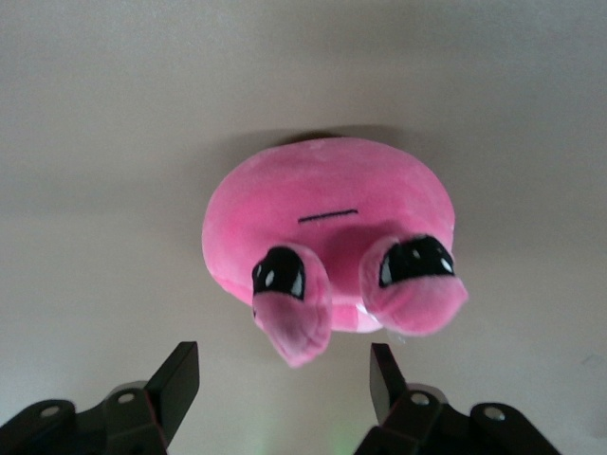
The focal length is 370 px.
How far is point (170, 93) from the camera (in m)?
0.298
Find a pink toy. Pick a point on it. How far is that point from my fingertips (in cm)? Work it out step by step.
Where the fingertips would meet: pixel (283, 370), depth ≈ 16.4 cm
Pink toy: pixel (327, 232), depth ≈ 21.1 cm
Ahead = object depth − fingertip depth = 21.1 − 16.4 = 4.7 cm
Right of the fingertips ≈ 2.2 cm
Down from the fingertips ≈ -6.2 cm
Straight-line distance = √(ahead² + right² + down²) = √(4.7² + 2.2² + (-6.2)²) = 8.1 cm
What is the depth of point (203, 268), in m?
0.387
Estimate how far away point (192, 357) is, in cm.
14.8
